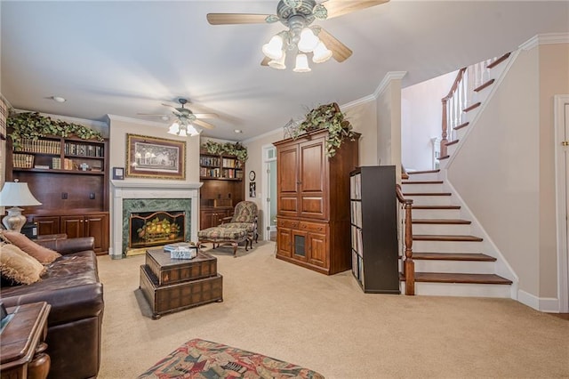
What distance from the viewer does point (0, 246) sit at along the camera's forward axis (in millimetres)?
1825

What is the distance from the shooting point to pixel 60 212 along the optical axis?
176 inches

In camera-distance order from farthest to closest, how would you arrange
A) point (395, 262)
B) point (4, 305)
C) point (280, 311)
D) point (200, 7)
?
point (395, 262), point (280, 311), point (200, 7), point (4, 305)

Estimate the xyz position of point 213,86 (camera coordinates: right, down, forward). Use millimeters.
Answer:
(-1002, -1456, 3641)

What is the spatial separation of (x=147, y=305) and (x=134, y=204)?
3.03 m

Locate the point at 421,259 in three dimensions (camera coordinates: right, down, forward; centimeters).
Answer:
(167, 85, 312)

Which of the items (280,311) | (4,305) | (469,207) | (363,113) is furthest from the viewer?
(363,113)

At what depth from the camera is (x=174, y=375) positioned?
3.42 feet

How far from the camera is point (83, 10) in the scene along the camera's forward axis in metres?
2.15

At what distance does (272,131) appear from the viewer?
20.3 feet

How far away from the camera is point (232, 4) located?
2.10m

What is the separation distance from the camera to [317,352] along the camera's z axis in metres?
1.87

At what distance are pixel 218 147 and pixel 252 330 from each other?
522cm

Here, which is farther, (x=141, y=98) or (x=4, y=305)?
(x=141, y=98)

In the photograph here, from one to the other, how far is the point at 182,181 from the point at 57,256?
127 inches

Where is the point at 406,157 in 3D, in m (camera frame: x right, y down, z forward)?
(2.63, -0.68, 5.52)

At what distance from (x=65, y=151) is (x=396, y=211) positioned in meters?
5.75

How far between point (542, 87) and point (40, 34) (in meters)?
4.96

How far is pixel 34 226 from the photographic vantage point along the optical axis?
3.62 m

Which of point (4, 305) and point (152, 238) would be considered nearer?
point (4, 305)

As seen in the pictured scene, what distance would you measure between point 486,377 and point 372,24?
2821 millimetres

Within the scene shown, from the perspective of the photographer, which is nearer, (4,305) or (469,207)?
(4,305)

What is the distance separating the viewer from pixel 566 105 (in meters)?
2.54
